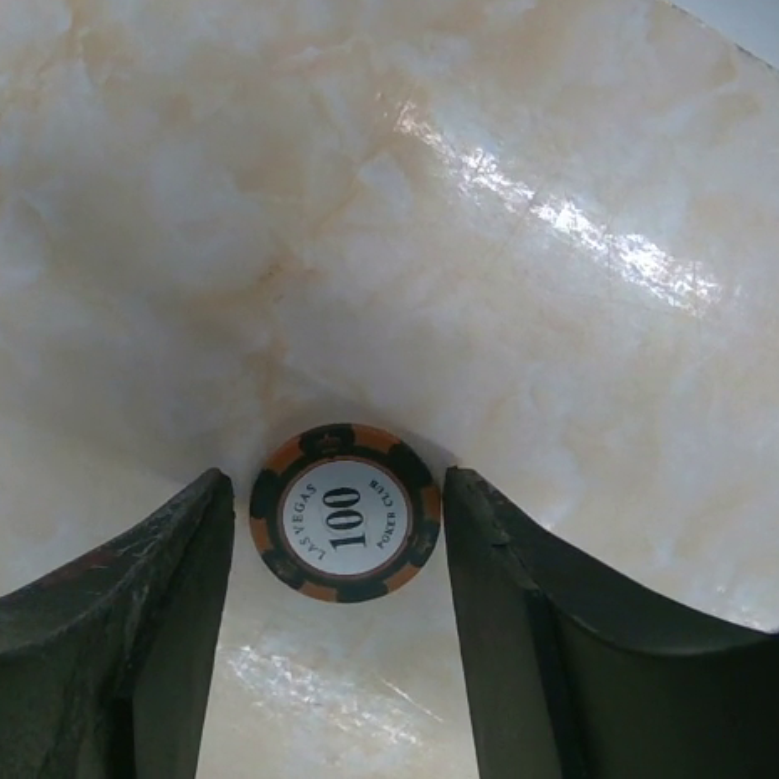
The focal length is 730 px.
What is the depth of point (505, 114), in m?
0.134
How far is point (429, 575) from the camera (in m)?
0.158
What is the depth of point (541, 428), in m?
0.150
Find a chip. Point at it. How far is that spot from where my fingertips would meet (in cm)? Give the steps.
Where the fingertips would meet: pixel (341, 482), depth ~ 14.9 cm
Chip: pixel (342, 490), depth ~ 14.9 cm
Forward = object depth - fingertip depth = 14.9 - 14.9 = 0.0 cm
Right of the fingertips ~ 0.0 cm
Down from the fingertips ~ 0.2 cm
Distance = sqrt(forward**2 + right**2 + down**2) = sqrt(0.0**2 + 0.0**2 + 0.2**2) = 0.2 cm
